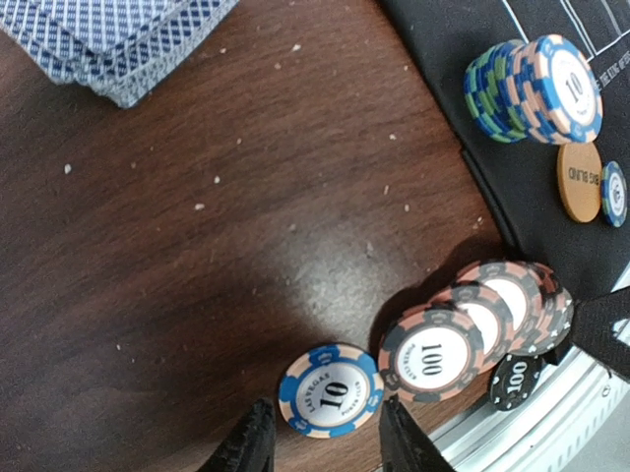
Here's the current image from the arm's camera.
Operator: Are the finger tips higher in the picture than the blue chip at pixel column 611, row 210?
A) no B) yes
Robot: A
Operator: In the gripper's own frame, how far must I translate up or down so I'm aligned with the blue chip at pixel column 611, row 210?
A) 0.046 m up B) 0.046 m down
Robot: A
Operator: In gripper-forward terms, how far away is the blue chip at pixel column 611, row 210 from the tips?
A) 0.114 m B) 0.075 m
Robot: B
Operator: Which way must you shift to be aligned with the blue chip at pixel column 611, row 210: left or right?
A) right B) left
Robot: A
